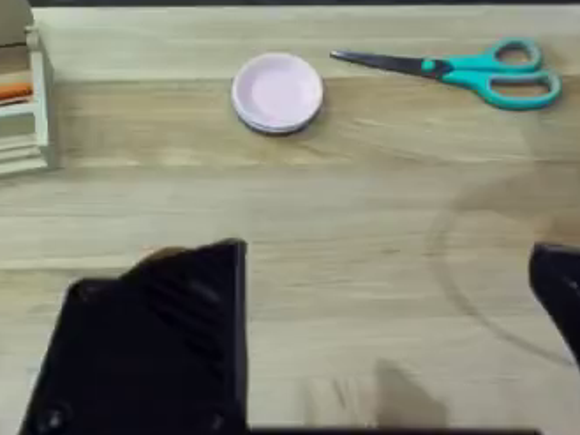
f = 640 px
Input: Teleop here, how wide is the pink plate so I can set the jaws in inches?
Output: 3.2 in
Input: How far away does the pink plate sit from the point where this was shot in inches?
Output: 23.1 in
